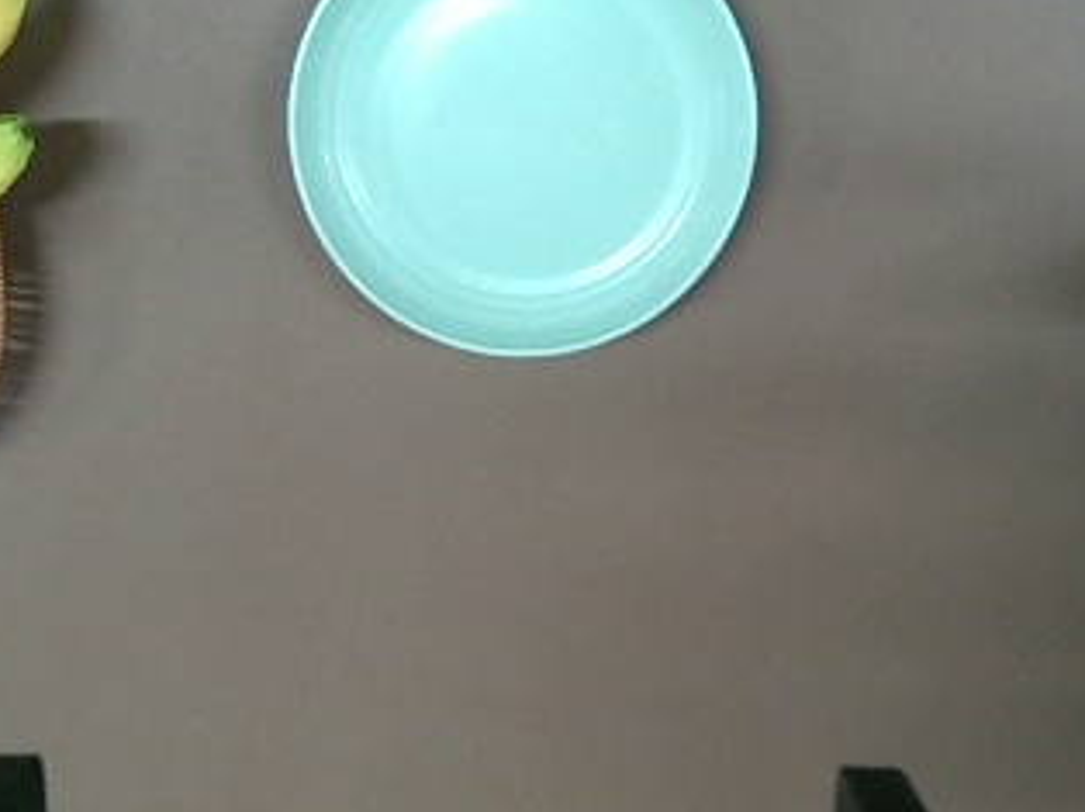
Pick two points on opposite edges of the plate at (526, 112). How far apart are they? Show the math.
Real span ≈ 19.8 cm
Edges: (288, 120), (755, 120)
Apparent span = 755 − 288 = 467 px
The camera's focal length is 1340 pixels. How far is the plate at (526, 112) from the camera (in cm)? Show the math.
Depth = focal length × real span ÷ apparent span = 1340 × 19.8 ÷ 467 = 56.8 cm
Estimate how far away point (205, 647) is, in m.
0.66
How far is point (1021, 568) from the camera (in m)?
0.64
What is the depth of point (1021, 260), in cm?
59.8
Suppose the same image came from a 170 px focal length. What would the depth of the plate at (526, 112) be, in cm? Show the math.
Depth = focal length × real span ÷ apparent span = 170 × 19.8 ÷ 467 = 7.2 cm
